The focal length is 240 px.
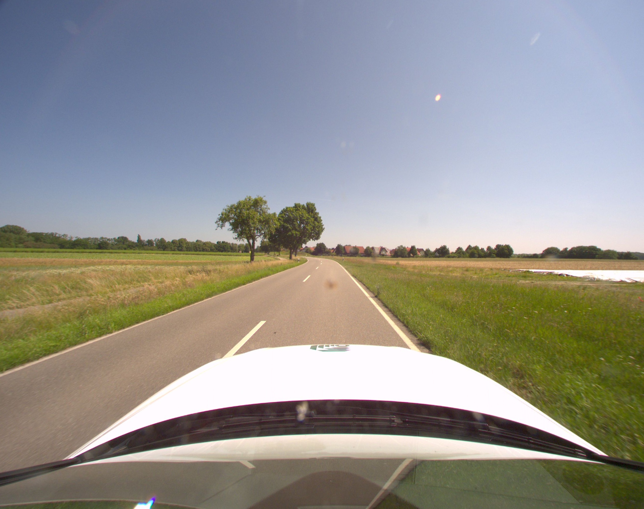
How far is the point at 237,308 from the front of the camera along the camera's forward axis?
23.1 ft

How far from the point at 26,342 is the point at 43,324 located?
2038 mm

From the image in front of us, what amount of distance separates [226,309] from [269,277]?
9840 mm

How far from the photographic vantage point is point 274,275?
18.5m

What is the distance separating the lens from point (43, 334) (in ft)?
13.8

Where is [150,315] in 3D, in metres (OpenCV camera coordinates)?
(-4.50, 1.57, 6.18)

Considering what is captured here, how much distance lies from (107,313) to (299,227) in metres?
45.9

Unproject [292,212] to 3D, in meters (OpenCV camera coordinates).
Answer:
(-6.71, -8.04, 48.10)

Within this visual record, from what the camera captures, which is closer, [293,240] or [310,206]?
[293,240]

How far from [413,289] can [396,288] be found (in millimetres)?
884

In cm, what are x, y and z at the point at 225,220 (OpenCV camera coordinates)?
(-1041, -332, 2486)

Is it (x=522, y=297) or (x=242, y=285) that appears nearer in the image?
(x=522, y=297)

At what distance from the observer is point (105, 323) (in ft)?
16.7

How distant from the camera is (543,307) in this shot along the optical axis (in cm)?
650

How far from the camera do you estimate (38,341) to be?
4.03 m

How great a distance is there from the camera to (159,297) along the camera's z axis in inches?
332

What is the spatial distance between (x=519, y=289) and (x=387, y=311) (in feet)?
20.5

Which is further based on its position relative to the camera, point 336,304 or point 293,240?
point 293,240

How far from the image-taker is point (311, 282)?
12937 millimetres

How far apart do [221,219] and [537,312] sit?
82.5 ft

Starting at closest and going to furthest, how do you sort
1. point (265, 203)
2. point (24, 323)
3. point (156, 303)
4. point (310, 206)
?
point (24, 323) < point (156, 303) < point (265, 203) < point (310, 206)

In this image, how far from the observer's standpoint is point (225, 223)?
83.8ft

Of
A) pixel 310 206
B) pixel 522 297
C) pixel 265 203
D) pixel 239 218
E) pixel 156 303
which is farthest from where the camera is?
pixel 310 206
